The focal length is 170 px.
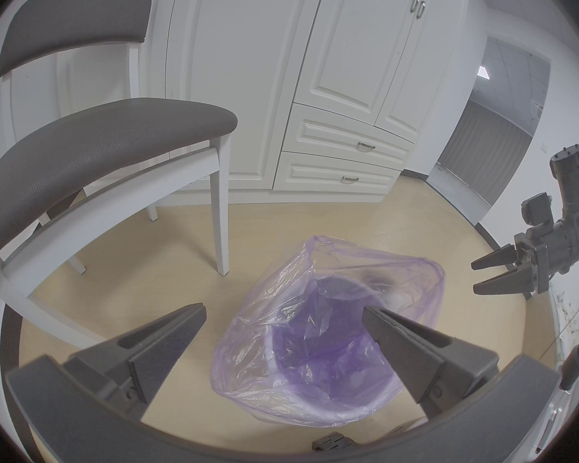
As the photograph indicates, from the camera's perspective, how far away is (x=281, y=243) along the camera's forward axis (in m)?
0.659

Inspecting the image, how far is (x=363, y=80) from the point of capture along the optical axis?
48.6cm

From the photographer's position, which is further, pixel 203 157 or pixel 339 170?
pixel 339 170

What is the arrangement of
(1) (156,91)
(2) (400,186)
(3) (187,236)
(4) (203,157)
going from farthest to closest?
(2) (400,186), (3) (187,236), (1) (156,91), (4) (203,157)

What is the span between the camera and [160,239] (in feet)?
1.707

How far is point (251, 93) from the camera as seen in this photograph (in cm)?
43.1

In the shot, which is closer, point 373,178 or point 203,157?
point 203,157

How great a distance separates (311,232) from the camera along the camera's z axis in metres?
0.747

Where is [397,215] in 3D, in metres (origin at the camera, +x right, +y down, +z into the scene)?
(0.738, -0.105, 1.071)

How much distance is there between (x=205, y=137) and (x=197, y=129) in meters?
0.017

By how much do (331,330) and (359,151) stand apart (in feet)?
2.447

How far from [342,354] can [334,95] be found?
751 mm

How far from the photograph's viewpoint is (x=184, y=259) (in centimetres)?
50.0

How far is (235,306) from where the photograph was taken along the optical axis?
1.479 feet

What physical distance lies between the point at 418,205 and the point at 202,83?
1.708 meters

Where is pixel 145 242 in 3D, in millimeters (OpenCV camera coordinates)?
(-499, 45, 492)

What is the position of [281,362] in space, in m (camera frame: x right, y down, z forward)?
(-0.009, 0.170, 0.194)

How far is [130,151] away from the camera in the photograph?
107 millimetres

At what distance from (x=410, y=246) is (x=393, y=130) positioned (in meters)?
0.616

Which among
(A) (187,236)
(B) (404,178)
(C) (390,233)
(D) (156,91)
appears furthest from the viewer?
(B) (404,178)

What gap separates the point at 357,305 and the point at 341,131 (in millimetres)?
636

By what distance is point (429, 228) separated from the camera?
107.3cm

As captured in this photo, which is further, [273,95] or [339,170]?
[339,170]
